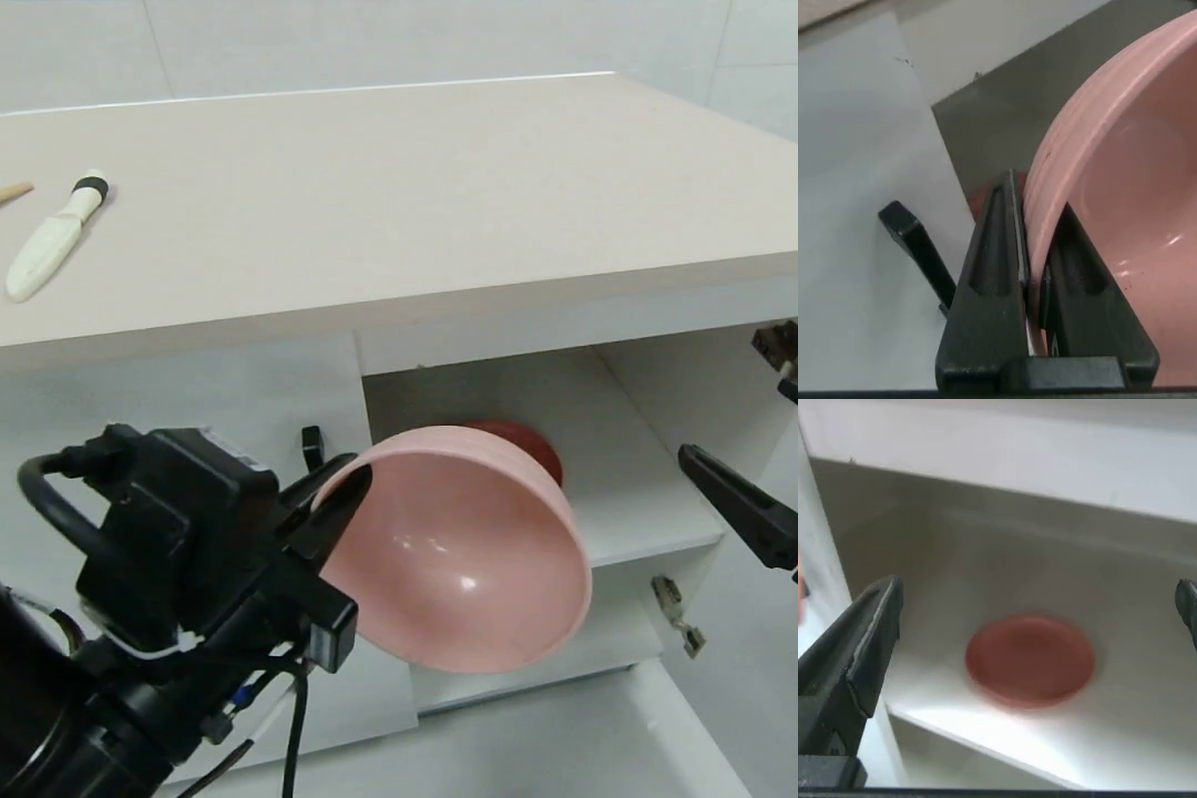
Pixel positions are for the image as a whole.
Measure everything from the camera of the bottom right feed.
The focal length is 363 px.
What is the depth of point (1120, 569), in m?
0.66
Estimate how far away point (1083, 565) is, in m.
0.67
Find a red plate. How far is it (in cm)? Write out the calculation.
Position in the image: (1030, 660)
Endpoints: (964, 662), (1095, 662)
Apparent size = 1095 - 964 = 131 px
Actual size ≈ 16.9 cm
Depth = focal length · actual size / apparent size = 363 · 16.9 / 131 = 46.8 cm
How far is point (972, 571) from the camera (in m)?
0.65
